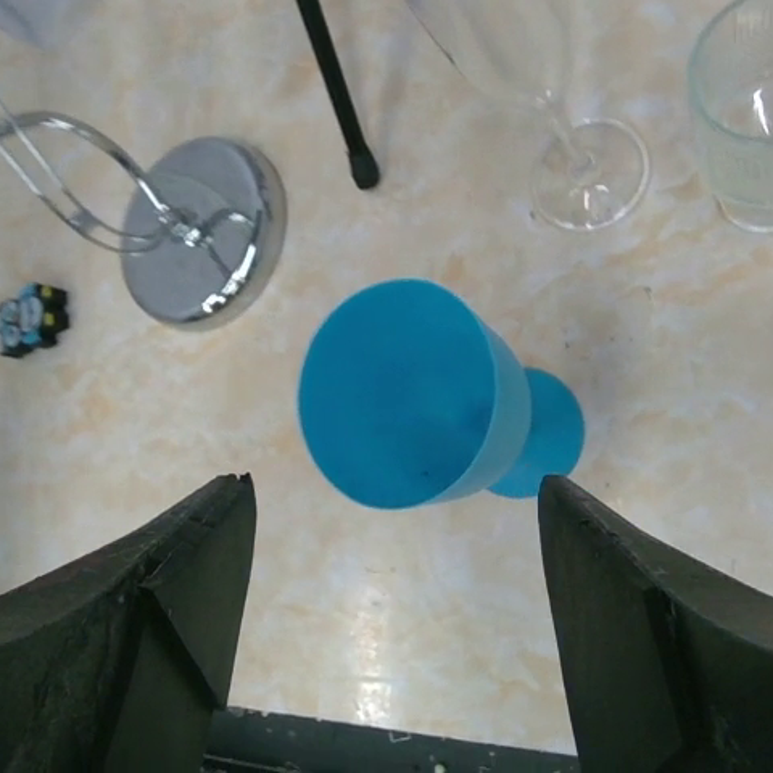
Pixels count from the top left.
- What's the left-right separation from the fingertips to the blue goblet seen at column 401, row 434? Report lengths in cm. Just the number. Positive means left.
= -0.1
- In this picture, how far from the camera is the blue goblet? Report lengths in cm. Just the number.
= 27.7
